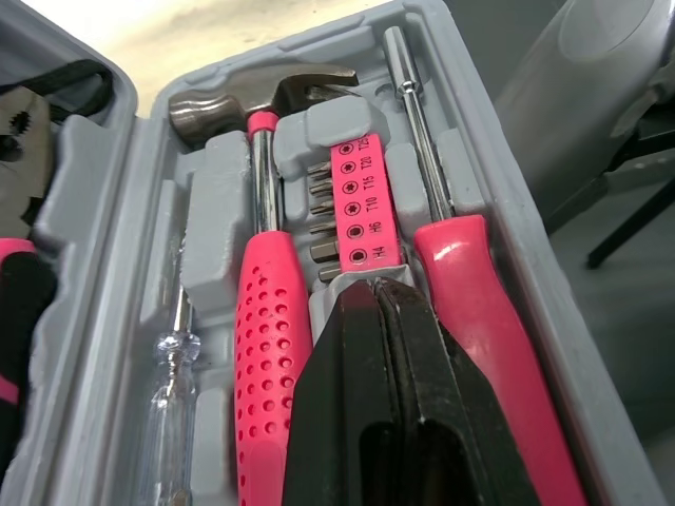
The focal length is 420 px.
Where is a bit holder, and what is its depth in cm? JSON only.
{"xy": [359, 200], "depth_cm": 11.7}
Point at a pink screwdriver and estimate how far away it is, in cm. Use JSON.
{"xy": [485, 316], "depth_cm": 9.4}
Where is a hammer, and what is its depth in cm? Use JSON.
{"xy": [264, 316], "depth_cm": 10.5}
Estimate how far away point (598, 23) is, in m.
0.223
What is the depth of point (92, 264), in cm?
12.4
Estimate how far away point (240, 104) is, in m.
0.149
